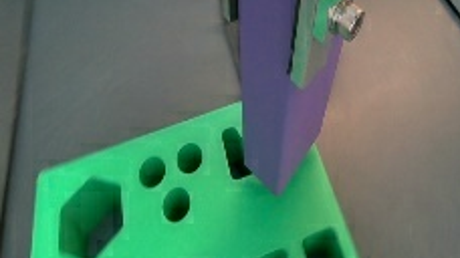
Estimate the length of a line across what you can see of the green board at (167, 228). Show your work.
True size ≈ 24.0 cm
Edge pixels: (35, 228), (346, 228)
Size in the image = 346 − 35 = 311 px
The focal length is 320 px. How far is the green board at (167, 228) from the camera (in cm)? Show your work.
Distance from the camera = focal length × true size ÷ size in the image = 320 × 24.0 ÷ 311 = 24.7 cm
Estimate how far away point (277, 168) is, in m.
0.21
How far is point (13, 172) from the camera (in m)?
0.32
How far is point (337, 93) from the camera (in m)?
0.35
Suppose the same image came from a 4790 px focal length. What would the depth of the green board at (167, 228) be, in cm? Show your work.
Distance from the camera = focal length × true size ÷ size in the image = 4790 × 24.0 ÷ 311 = 369.6 cm
